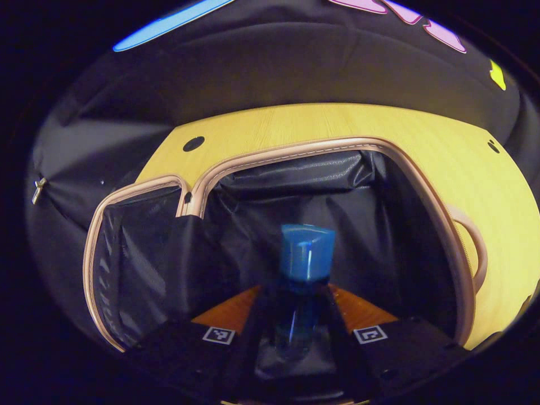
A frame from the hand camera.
The beige suitcase at pixel (295, 151) is how far from the camera? Answer in mm. Digits only.
Answer: 184
Between point (250, 112) and point (202, 88), which is nearer the lens?
Answer: point (202, 88)
Is point (250, 208) nearer the camera than point (204, 318), or is it the reverse?
Answer: point (204, 318)
Of point (317, 102) and point (212, 267), which is a longer way from the camera?
Answer: point (317, 102)
